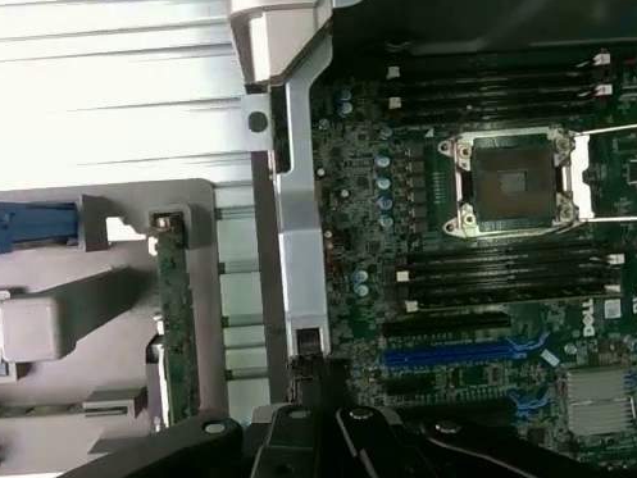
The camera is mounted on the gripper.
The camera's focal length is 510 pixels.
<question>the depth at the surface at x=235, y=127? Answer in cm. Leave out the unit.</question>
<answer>36.2</answer>
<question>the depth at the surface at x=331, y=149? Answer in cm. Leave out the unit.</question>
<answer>34.9</answer>
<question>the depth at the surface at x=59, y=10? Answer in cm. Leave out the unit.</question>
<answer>35.2</answer>
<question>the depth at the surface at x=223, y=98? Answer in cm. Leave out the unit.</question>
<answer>36.1</answer>
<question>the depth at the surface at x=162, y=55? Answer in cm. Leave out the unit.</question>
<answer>35.8</answer>
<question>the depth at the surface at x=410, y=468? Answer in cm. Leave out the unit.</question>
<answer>8.7</answer>
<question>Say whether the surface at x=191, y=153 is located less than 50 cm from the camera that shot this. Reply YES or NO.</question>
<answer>YES</answer>
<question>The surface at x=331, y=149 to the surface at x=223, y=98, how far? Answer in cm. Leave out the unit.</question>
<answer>8.8</answer>
